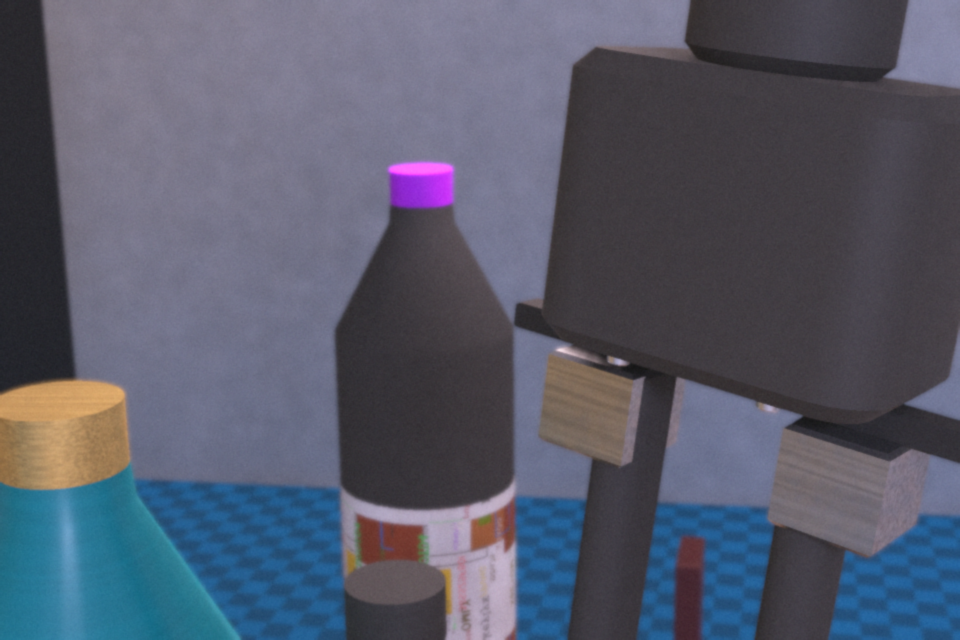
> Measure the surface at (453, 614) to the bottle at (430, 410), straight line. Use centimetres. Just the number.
11
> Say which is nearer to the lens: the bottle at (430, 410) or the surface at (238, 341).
bottle at (430, 410)
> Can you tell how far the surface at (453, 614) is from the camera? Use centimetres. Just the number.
67
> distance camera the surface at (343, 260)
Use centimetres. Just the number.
327
